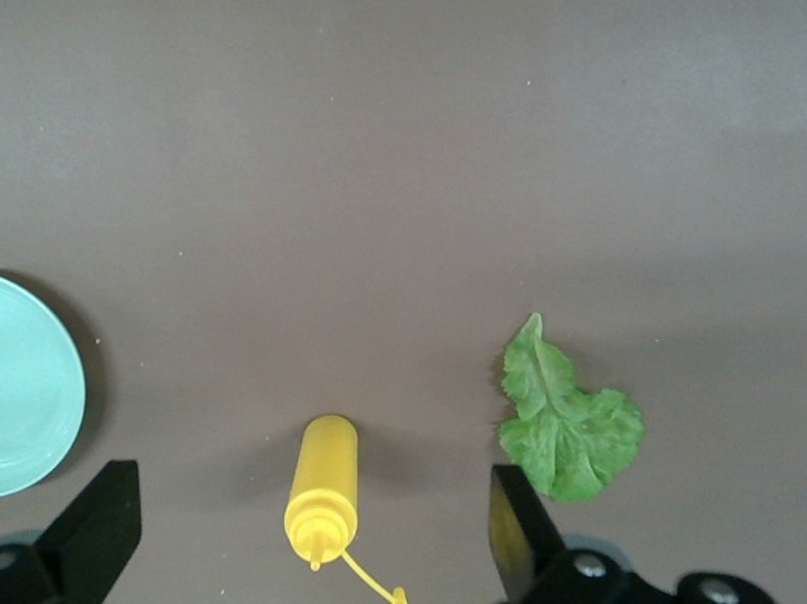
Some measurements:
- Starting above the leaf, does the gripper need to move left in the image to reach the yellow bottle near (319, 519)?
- Yes
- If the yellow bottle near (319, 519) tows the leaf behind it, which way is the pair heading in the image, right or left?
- Left
